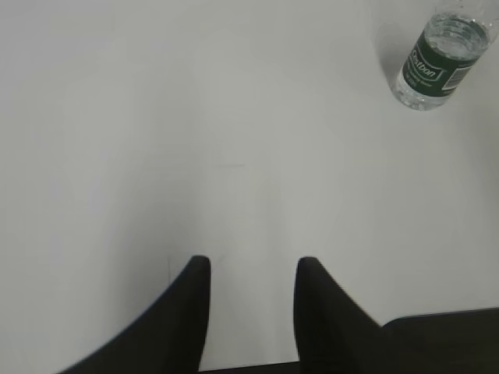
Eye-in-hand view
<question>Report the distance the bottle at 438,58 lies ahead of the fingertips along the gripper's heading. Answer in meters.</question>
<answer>0.26</answer>
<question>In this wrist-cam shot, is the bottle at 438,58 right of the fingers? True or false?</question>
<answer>True</answer>
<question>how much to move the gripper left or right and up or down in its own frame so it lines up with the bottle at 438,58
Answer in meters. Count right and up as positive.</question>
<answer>[0.16, 0.05]</answer>
